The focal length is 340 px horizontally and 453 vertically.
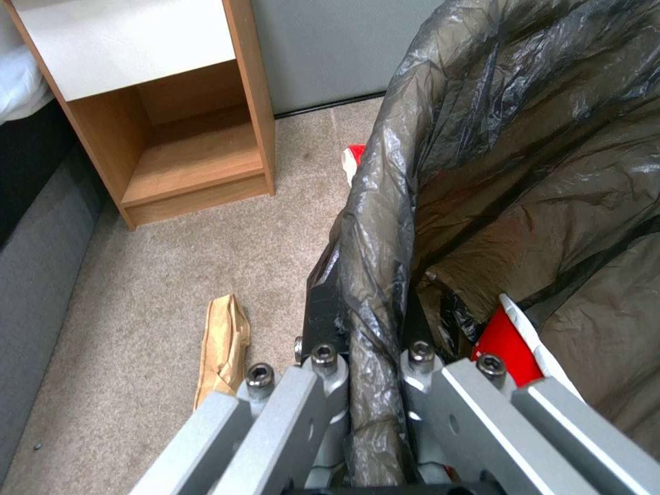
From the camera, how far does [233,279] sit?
729 millimetres

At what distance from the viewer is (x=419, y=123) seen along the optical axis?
0.112 m

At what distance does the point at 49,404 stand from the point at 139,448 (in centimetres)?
22.0

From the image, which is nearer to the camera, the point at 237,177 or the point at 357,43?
the point at 237,177

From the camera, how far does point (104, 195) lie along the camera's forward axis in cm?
92.0

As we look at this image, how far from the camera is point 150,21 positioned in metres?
0.624

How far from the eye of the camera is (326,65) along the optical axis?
1.009 meters

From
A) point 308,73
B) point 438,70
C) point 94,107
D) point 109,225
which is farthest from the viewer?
point 308,73

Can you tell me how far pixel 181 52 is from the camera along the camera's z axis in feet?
2.164

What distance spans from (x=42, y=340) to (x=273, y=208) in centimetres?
51.0

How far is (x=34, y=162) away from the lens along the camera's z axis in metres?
0.659

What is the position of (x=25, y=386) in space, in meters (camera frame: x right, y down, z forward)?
(-0.555, 0.183, 0.609)

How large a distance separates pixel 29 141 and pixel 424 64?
2.698ft

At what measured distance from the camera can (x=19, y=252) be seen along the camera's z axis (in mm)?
630

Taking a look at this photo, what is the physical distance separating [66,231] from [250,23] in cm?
56.4

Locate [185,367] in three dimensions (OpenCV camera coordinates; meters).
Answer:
(-0.268, 0.160, 0.624)

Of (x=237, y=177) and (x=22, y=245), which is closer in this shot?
(x=22, y=245)

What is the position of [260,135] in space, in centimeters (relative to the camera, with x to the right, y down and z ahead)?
(-16.0, -20.3, 77.7)

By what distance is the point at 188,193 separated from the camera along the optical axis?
2.772ft

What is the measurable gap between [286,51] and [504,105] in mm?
940

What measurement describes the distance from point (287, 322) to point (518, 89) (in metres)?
0.557

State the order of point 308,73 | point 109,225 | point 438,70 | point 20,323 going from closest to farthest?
point 438,70 < point 20,323 < point 109,225 < point 308,73

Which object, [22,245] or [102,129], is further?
[102,129]
